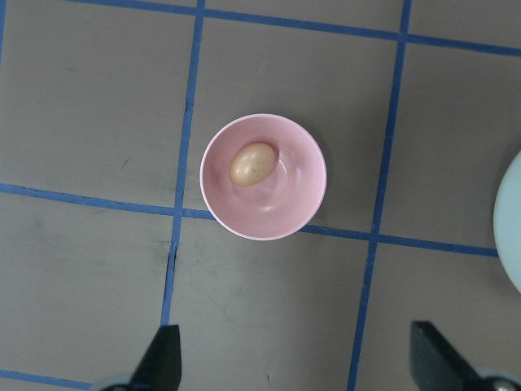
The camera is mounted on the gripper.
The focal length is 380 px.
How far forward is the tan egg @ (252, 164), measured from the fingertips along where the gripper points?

27.0 cm

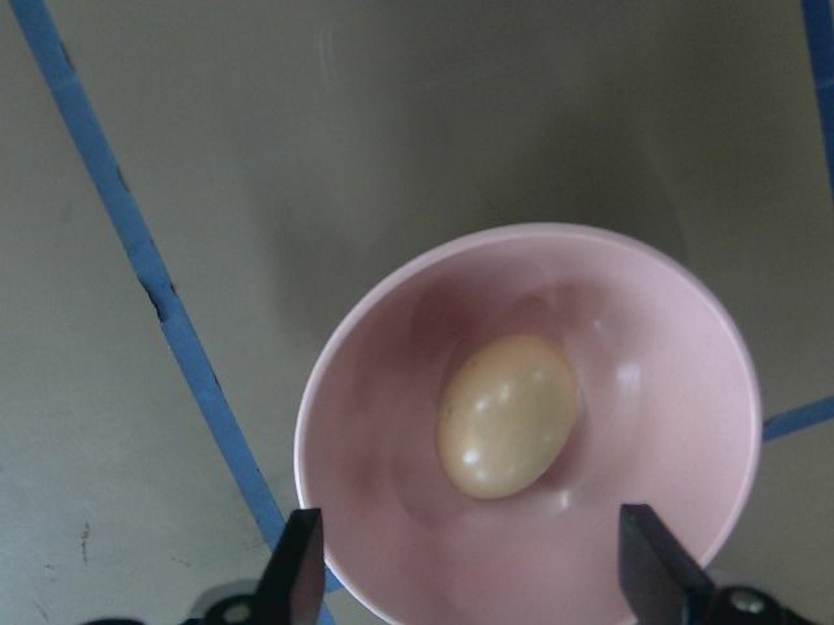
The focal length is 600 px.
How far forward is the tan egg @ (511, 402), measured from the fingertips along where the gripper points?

3.9 cm

